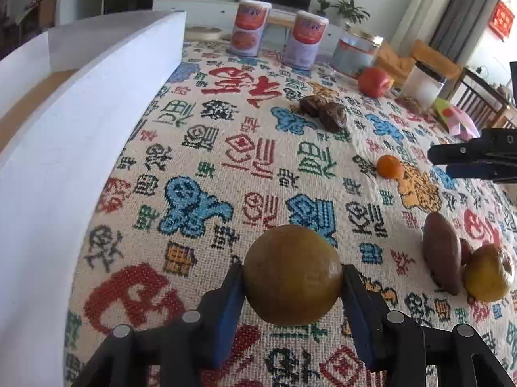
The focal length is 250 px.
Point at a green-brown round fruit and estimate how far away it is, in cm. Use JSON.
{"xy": [293, 272], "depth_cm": 9.8}
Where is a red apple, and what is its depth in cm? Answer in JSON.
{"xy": [374, 81], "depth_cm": 41.1}
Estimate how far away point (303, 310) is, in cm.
9.8
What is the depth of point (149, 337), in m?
0.064
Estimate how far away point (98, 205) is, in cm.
15.2
